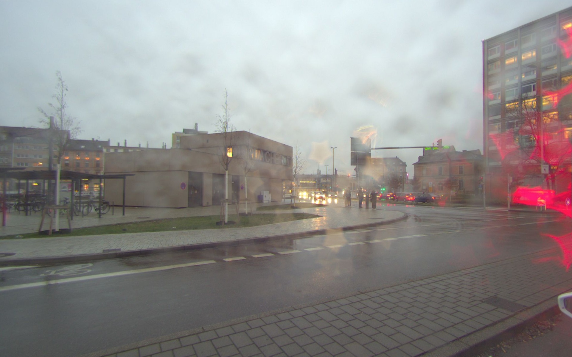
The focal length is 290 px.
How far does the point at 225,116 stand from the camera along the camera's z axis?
13.5 metres

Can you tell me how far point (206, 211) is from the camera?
19976mm

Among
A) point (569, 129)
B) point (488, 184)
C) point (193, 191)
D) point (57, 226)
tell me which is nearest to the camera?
point (569, 129)

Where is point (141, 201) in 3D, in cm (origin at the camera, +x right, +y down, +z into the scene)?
(-1219, 171, 2443)

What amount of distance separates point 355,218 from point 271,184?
24.1 m

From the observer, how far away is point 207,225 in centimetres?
1184

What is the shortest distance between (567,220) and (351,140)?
17.7m

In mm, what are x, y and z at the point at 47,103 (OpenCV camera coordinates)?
(-9043, -2805, 11026)

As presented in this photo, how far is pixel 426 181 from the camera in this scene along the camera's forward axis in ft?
193

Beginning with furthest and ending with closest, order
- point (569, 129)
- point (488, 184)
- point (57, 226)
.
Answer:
point (488, 184) > point (57, 226) > point (569, 129)

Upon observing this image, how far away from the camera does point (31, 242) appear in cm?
827

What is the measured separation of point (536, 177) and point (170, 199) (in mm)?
29762

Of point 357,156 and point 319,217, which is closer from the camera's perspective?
point 319,217

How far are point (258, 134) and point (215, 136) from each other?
488cm

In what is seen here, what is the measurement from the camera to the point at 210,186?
26435 millimetres

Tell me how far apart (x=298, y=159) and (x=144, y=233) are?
18.0 metres

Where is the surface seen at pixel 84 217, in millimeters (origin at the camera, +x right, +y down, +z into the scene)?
(-11085, 1906, 15993)

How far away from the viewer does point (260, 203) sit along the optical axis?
28.3m

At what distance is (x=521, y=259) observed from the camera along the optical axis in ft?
79.7

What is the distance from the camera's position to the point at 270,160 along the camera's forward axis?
1453 inches

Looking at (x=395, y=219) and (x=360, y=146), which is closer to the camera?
(x=395, y=219)

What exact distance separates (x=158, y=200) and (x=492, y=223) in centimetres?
2831

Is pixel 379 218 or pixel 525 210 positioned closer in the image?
pixel 379 218
